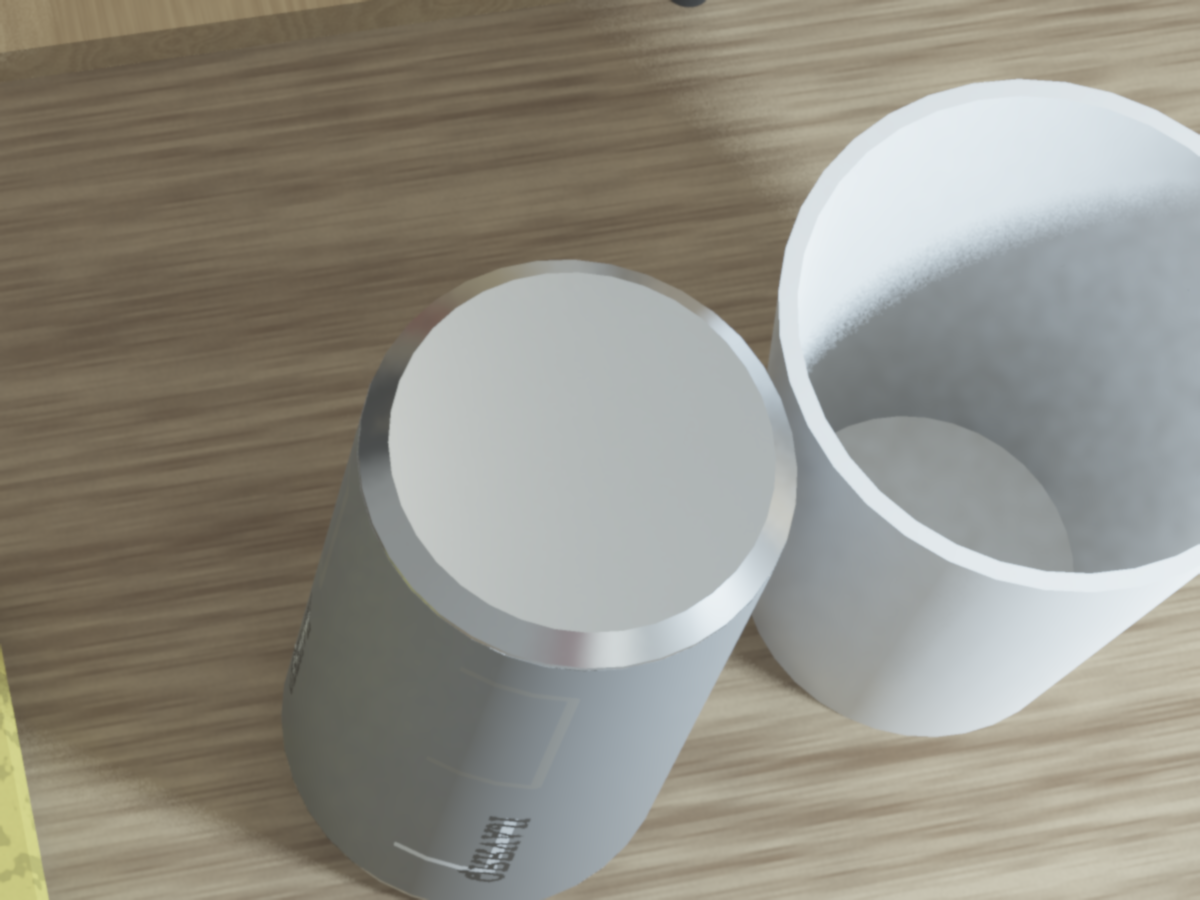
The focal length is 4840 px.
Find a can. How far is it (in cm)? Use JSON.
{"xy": [532, 578], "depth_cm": 70.6}
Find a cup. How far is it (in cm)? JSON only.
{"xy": [986, 401], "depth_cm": 85.1}
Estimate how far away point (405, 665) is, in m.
0.730
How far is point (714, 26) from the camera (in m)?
0.889
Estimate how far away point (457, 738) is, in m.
0.741
